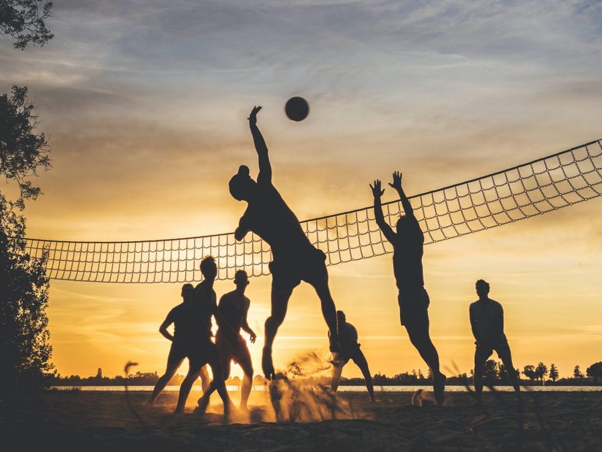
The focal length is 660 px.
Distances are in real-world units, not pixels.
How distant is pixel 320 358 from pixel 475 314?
2.01 m

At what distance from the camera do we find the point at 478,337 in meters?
8.02

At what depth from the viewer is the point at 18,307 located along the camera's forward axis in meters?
19.3

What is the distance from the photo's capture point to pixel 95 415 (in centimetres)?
772

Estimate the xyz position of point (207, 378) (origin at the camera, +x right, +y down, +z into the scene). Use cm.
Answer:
(-132, 215, 929)

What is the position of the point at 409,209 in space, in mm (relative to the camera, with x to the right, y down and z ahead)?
(1263, -188, 7688)

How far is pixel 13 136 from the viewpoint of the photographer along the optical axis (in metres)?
16.1

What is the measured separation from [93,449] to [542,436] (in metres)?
3.21

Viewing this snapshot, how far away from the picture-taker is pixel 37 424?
604 centimetres

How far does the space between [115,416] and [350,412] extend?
2.75 metres

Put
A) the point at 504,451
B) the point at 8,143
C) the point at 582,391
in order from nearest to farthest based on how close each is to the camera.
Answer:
the point at 504,451 → the point at 582,391 → the point at 8,143

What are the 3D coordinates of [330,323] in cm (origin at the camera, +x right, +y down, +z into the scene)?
(29, 98, 657)

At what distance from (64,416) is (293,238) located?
340 cm

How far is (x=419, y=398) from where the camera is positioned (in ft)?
27.2

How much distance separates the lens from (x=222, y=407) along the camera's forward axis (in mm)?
9342

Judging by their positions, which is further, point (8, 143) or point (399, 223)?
point (8, 143)

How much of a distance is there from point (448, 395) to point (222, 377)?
14.7 feet

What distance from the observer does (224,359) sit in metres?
8.07

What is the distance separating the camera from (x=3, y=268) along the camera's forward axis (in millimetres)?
18813

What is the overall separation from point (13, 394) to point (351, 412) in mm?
7580

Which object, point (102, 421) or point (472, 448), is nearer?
point (472, 448)

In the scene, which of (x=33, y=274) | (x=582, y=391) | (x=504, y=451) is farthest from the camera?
(x=33, y=274)
